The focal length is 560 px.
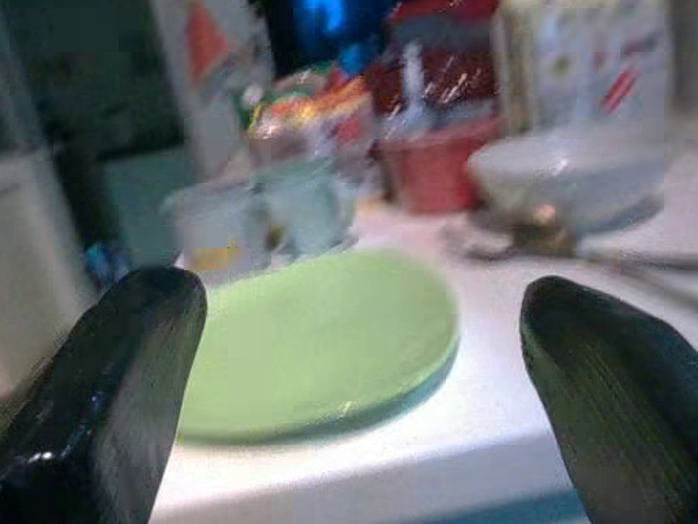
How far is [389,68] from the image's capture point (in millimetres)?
629

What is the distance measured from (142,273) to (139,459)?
0.105 feet

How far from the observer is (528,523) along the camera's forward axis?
27.6 cm

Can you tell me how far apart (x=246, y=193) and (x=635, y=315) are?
415 millimetres

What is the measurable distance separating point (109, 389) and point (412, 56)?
0.60 meters

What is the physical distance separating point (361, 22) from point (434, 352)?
0.58 metres

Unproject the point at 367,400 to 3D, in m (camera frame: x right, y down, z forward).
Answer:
(0.008, 0.065, 0.262)

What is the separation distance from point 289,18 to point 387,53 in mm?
159

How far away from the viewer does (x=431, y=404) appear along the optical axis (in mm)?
276

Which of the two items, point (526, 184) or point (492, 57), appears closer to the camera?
point (526, 184)

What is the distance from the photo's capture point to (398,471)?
9.58 inches

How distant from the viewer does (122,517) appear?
66 mm

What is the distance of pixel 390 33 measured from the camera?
0.71 metres

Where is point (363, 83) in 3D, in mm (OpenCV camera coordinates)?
(16, -205, 634)

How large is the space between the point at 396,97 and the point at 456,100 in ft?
0.22

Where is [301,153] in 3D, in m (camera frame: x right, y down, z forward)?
(-0.052, -0.120, 0.606)

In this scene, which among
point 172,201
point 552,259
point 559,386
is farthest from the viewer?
point 172,201

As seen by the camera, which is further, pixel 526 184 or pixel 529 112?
pixel 529 112

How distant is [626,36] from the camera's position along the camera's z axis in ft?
1.75

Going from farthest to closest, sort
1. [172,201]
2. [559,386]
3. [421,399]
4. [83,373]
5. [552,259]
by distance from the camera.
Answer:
[172,201] > [552,259] > [421,399] > [559,386] > [83,373]

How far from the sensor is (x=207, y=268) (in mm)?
468

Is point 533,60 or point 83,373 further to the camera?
point 533,60

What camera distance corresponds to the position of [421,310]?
35.2 centimetres
